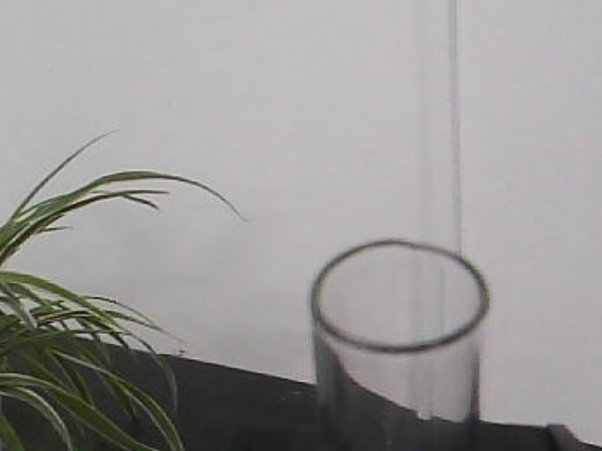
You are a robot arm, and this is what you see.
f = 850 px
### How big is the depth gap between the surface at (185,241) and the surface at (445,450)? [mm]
996 mm

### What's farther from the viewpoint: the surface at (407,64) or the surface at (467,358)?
The surface at (407,64)

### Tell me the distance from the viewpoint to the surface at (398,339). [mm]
102 mm

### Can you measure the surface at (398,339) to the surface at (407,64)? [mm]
776 mm

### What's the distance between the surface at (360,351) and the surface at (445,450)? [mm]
15 mm

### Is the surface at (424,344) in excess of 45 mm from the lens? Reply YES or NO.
YES

